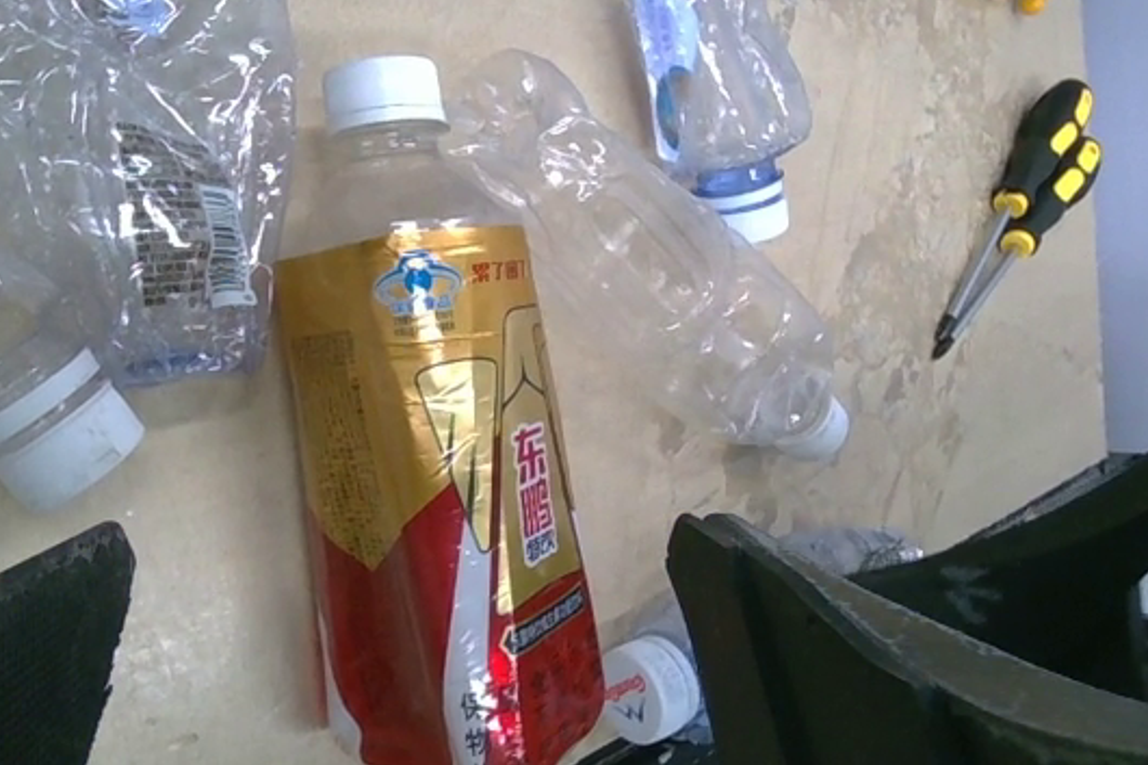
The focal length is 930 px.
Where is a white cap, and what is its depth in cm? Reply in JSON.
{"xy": [382, 89], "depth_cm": 22.8}
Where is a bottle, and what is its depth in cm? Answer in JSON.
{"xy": [458, 618], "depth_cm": 22.0}
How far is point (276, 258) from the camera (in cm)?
23.3
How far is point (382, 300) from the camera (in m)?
0.216
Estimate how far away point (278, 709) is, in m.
0.260
